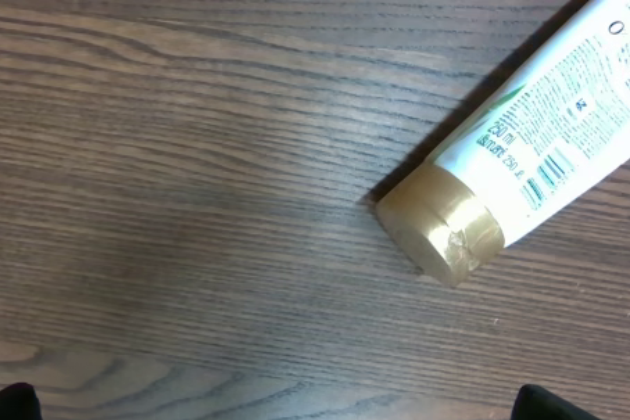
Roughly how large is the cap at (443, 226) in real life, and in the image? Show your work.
Real span: about 4.4 cm
Edge pixels: (403, 182), (478, 265)
Apparent span = sqrt((478 - 403)^2 + (265 - 182)^2) = 112 px
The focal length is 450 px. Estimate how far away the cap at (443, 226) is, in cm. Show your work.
Distance from the camera = focal length * real span / apparent span = 450 * 4.4 / 112 = 17.7 cm
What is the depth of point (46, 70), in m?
0.210
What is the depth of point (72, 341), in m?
0.232
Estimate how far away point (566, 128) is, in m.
0.171
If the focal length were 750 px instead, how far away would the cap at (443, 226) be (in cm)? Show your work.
Distance from the camera = focal length * real span / apparent span = 750 * 4.4 / 112 = 29.5 cm
